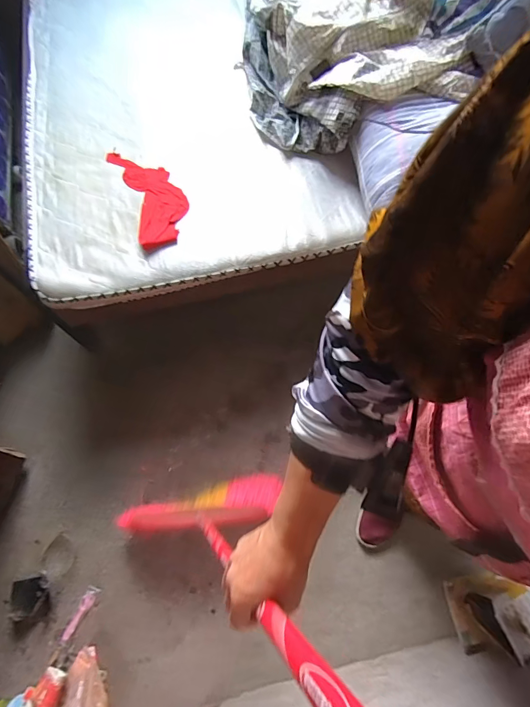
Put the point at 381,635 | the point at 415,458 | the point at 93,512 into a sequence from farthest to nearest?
the point at 93,512 > the point at 381,635 > the point at 415,458

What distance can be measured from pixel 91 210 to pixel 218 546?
895 mm

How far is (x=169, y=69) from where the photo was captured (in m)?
1.261

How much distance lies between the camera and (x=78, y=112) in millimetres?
1170

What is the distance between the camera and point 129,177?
3.481ft

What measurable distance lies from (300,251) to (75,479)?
87.9 cm

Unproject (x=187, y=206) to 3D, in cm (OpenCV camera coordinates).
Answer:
(-20.7, -38.9, 101.6)

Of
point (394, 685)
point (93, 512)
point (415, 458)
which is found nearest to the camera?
point (415, 458)

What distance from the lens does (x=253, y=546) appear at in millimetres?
376

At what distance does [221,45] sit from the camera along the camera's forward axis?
125.9 cm

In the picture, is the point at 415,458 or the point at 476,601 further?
the point at 476,601

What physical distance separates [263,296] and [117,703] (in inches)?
42.82

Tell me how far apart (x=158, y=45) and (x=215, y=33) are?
0.664 feet

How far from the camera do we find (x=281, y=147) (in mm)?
1093

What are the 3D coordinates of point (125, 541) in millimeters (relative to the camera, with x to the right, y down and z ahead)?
(-370, 496, 1011)

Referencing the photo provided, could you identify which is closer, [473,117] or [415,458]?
[473,117]

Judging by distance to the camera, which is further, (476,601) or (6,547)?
(6,547)

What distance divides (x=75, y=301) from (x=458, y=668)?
1.146m

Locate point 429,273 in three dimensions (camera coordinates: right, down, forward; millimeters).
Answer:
(87, -42, 208)

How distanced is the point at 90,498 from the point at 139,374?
0.384 metres

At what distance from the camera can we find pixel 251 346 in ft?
4.159

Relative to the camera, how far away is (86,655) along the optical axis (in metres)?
0.897

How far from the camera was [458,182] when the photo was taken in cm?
17.8
